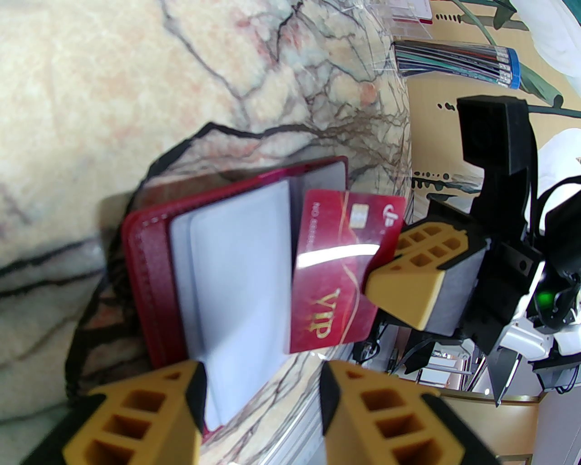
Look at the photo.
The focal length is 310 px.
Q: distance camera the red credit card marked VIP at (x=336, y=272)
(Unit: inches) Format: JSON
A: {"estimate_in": 5.4}
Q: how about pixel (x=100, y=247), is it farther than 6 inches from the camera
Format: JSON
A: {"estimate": false}
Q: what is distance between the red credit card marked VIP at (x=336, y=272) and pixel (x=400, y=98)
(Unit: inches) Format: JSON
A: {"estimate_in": 14.5}
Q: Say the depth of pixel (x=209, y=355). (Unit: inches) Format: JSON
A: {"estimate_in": 3.7}
